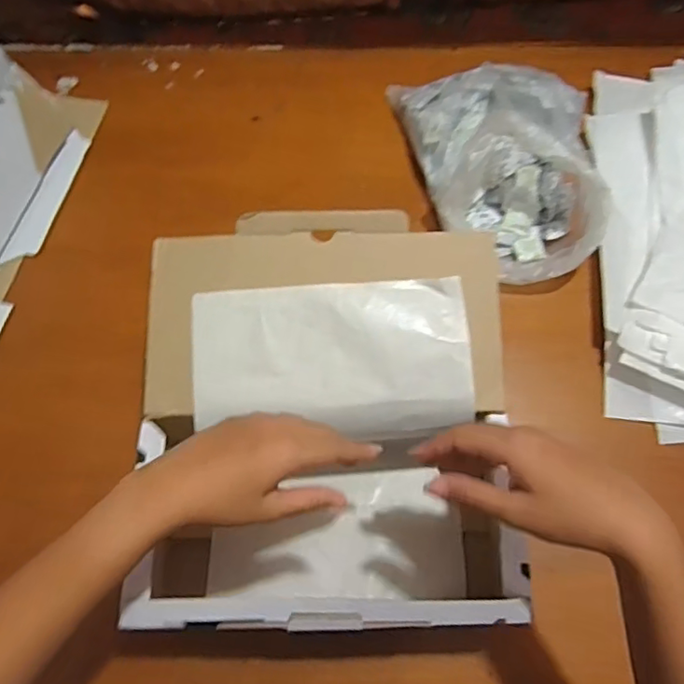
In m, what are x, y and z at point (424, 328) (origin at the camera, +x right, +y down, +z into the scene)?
(0.064, -0.011, 0.442)

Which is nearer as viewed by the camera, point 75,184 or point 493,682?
point 493,682

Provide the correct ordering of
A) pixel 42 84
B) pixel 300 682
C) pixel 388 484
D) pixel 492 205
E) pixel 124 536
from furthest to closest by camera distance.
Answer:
pixel 42 84, pixel 492 205, pixel 388 484, pixel 300 682, pixel 124 536

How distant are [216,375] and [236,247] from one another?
4.06 inches

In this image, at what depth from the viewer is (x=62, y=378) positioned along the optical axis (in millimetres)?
561

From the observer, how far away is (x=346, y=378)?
43.7cm

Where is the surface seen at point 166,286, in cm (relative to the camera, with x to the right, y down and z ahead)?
(-13.9, -4.4, 44.8)

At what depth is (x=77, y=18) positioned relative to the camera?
82.1 cm

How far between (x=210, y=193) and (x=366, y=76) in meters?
0.24

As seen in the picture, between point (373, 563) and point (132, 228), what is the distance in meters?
0.43

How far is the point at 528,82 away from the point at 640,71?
7.24 inches

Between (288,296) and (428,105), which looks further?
(428,105)

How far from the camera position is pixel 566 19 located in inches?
30.43

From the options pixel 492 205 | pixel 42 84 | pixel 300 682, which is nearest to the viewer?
pixel 300 682

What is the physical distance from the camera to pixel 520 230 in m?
0.59

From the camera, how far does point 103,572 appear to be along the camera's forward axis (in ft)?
1.01

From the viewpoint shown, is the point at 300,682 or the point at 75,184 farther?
the point at 75,184

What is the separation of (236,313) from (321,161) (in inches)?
12.28

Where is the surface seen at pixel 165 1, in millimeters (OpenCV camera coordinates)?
(-227, -438, 723)

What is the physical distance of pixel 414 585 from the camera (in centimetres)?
46.9

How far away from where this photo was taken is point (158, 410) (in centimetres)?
43.6

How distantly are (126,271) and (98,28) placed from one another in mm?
449

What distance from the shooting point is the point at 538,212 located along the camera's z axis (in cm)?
60.7
